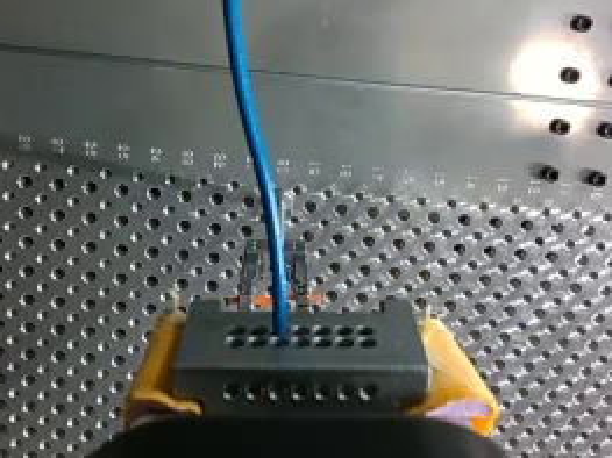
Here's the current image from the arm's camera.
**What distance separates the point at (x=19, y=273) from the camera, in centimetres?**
45.4

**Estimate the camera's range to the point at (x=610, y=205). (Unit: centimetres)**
45.4

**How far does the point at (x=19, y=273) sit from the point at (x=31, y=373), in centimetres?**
7.3

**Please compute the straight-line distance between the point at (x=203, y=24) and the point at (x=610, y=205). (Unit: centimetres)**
27.9

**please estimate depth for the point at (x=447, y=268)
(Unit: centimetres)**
46.2

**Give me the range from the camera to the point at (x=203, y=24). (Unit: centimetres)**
41.3

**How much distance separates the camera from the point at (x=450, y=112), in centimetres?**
43.3

